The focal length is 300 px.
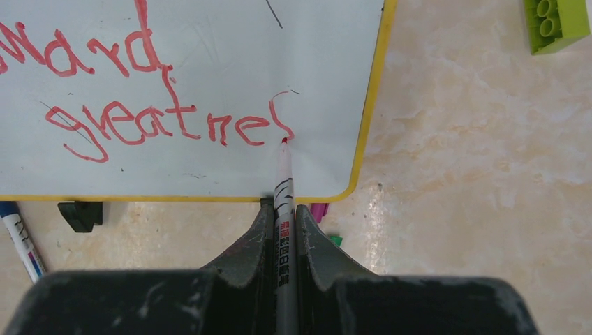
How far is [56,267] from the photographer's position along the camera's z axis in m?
0.255

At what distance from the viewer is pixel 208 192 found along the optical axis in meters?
0.222

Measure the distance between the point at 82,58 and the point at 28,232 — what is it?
194mm

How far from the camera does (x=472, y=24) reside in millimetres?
256

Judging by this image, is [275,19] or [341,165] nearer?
[275,19]

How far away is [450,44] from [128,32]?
0.243 m

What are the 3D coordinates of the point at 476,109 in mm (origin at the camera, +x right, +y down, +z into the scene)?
(152, -51, 252)

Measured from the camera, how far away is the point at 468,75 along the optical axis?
0.254 meters

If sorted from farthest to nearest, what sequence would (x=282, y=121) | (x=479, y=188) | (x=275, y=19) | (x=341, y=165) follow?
(x=479, y=188), (x=341, y=165), (x=282, y=121), (x=275, y=19)

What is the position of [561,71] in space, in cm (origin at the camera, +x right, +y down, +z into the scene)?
(22.4, -8.2, 25.2)

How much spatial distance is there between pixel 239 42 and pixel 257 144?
0.212ft

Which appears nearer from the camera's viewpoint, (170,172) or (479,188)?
(170,172)

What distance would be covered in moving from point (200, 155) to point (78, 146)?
77 mm

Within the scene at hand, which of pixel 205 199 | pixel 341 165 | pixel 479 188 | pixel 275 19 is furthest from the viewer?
pixel 479 188

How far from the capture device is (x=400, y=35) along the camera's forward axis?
0.257 meters

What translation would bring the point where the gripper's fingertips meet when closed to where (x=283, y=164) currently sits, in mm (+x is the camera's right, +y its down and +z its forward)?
(-3, -23, 22)

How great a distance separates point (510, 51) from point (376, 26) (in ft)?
0.605

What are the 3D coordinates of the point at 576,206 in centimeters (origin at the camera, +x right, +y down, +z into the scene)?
(23.2, 3.1, 24.7)

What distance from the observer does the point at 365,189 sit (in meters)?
0.252

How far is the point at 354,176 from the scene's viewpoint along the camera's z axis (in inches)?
8.35

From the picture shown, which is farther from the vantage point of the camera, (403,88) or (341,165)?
(403,88)

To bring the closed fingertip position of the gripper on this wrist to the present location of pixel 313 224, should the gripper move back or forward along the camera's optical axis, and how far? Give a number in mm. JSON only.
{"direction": "back", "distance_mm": 36}

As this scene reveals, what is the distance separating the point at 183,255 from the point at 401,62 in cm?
24.6

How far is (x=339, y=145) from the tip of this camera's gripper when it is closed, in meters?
0.064

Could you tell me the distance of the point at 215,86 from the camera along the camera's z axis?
0.537ft

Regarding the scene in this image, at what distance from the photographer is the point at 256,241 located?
0.095 m

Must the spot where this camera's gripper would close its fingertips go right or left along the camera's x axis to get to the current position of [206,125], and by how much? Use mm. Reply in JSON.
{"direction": "left", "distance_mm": 50}
